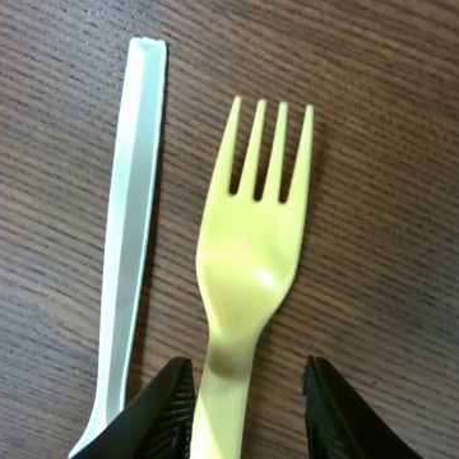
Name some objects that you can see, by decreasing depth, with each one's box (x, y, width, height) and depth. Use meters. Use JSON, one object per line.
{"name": "yellow plastic fork", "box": [190, 97, 124, 362], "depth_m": 0.106}
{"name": "white plastic utensil", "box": [69, 38, 98, 420], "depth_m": 0.104}

